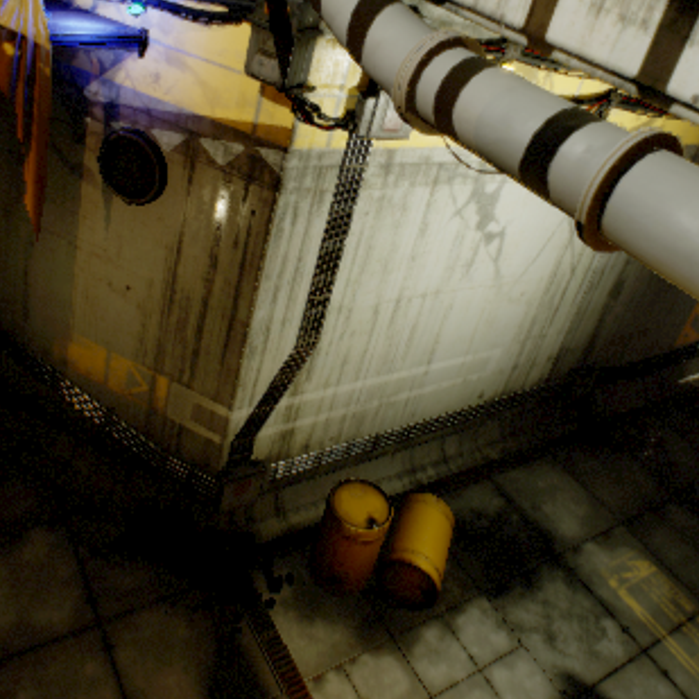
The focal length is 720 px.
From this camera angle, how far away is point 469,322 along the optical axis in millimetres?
10202

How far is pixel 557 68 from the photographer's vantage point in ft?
25.9

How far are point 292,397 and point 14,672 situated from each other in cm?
392

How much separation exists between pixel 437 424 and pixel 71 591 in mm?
5413

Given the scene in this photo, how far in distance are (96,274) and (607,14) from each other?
21.3ft

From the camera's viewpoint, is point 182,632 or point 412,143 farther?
point 182,632

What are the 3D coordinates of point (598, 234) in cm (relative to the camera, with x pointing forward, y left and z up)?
(342, -118, 57)

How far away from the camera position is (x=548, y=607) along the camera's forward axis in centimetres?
1029

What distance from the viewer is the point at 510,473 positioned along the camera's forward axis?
1210cm

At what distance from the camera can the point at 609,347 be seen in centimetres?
1315

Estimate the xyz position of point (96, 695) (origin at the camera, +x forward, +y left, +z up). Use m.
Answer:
(8.03, 2.56, -3.37)

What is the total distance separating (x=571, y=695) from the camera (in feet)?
30.8

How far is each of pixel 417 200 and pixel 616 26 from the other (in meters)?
4.52

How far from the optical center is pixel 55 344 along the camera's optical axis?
923cm

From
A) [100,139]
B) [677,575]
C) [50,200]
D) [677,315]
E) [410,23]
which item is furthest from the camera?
[677,315]

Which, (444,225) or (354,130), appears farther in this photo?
(444,225)

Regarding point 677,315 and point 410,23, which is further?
point 677,315

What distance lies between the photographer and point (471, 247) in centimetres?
918

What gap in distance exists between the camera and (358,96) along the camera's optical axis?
6.68 m

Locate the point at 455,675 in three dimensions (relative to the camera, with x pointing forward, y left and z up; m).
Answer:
(9.21, -1.22, -3.63)

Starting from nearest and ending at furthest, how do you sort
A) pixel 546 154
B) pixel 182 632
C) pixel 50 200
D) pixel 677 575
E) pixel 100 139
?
1. pixel 546 154
2. pixel 100 139
3. pixel 50 200
4. pixel 182 632
5. pixel 677 575

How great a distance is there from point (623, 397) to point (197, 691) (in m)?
9.55

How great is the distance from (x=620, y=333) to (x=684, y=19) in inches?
407
